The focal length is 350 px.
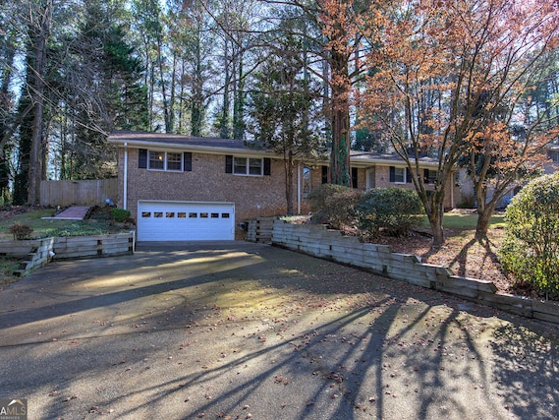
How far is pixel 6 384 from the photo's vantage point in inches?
112

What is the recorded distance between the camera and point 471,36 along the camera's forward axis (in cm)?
662

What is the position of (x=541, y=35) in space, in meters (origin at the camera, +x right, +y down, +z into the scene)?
(5.03, -3.33, 6.65)

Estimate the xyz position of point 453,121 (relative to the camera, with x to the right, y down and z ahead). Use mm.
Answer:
(3766, -1915, 7508)

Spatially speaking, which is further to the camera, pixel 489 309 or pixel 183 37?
pixel 183 37

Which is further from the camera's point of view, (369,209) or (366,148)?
(366,148)

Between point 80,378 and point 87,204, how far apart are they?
18.9 m

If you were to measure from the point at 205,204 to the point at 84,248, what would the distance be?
21.6ft

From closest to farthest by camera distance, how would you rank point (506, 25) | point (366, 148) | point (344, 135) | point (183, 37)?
point (506, 25)
point (344, 135)
point (183, 37)
point (366, 148)

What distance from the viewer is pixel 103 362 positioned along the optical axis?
10.9 ft

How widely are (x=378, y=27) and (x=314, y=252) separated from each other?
591cm

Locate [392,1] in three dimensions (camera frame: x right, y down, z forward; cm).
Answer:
(268, -494, 823)

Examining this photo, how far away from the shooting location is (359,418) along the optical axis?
2493 millimetres

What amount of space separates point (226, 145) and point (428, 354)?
14.3 metres

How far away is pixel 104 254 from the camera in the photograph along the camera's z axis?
10.1 metres

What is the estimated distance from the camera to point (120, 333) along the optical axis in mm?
4068

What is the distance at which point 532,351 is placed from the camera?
371 cm

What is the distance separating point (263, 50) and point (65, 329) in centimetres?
1139

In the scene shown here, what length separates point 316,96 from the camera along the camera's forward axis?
12.5 m

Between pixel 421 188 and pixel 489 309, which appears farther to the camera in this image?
pixel 421 188

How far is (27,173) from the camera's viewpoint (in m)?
24.8

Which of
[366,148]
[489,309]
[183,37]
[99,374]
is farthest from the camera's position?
[366,148]

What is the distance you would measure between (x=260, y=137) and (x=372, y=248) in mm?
8889
